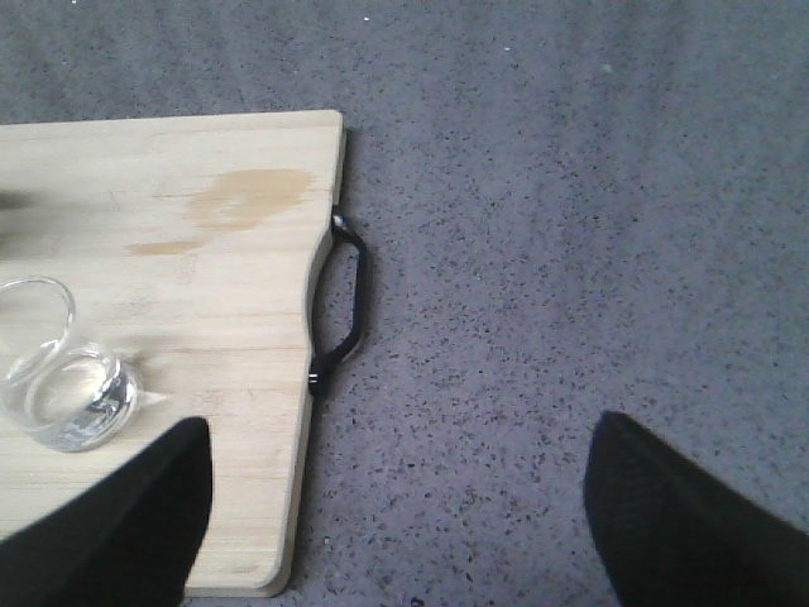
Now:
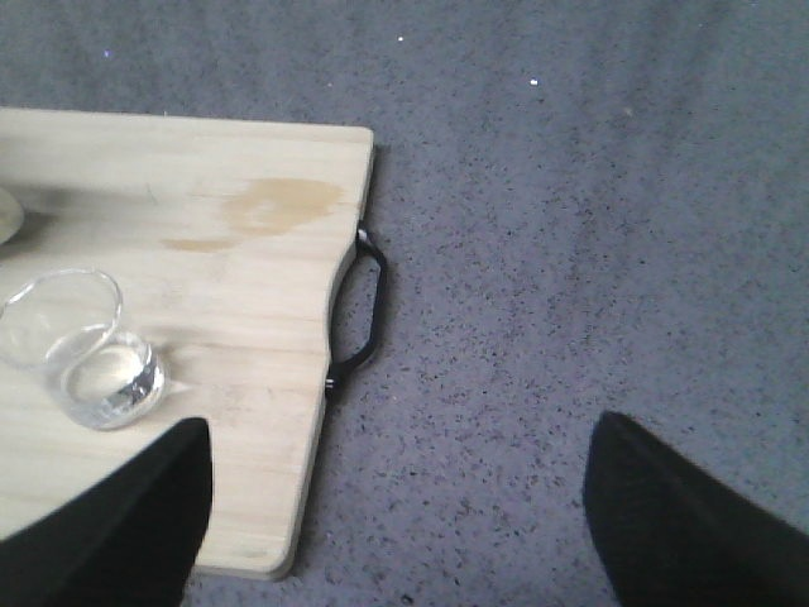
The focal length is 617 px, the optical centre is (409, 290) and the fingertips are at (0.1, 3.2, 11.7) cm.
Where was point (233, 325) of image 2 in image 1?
[207, 327]
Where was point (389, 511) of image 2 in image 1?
[390, 508]
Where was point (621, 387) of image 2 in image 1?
[625, 351]
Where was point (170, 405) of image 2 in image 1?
[145, 418]
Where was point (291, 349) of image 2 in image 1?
[270, 346]
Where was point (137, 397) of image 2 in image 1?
[107, 413]
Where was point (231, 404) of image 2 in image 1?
[210, 410]
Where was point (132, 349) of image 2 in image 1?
[99, 362]
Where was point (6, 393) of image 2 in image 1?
out of view
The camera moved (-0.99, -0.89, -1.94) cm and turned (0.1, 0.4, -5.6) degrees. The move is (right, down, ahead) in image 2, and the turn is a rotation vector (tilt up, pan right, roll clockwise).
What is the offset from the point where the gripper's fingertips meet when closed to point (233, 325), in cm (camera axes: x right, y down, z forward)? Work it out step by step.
Same point in image 1: (207, 327)
Lens distortion: small
With the camera's turn undone = (207, 327) rotated by (-0.1, -0.4, 5.6) degrees = (200, 308)
Shift in x = 200 - 233 = -33 px
Pixels from centre = 200 - 409 = -209 px
Depth = (focal length * move right - pixels from centre * move ahead) / shift = (617 * (-0.99) - (-209) * (-1.94)) / (-33) = (-610.83 - 405.46) / (-33) = -1016.29 / (-33) = 30.8 cm
Right of the camera = (x - centre x) * depth / focal length = (233 - 409) * 30.8 / 617 = -8.8 cm
Down from the camera = (y - centre y) * depth / focal length = (325 - 290) * 30.8 / 617 = 1.7 cm
Offset = (right, down, depth) - fingertips = (-8.8, 1.7, 30.8) - (0.1, 3.2, 11.7) = (-8.9, -1.5, 19.1) cm
Between the fingers? no
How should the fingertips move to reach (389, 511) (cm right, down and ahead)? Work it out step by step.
Same point in image 1: (390, 508)
Lens distortion: small
With the camera's turn undone = (390, 508) rotated by (-0.1, -0.4, 5.6) degrees = (364, 506)
Shift in x = 364 - 389 = -25 px
Pixels from centre = 364 - 409 = -45 px
Depth = (focal length * move right - pixels from centre * move ahead) / shift = (617 * (-0.99) - (-45) * (-1.94)) / (-25) = (-610.83 - 87.3) / (-25) = -698.13 / (-25) = 27.9 cm
Right of the camera = (x - centre x) * depth / focal length = (389 - 409) * 27.9 / 617 = -0.9 cm
Down from the camera = (y - centre y) * depth / focal length = (511 - 290) * 27.9 / 617 = 10.0 cm
Offset = (right, down, depth) - fingertips = (-0.9, 10.0, 27.9) - (0.1, 3.2, 11.7) = (-1.0, 6.8, 16.2) cm
Between the fingers? no
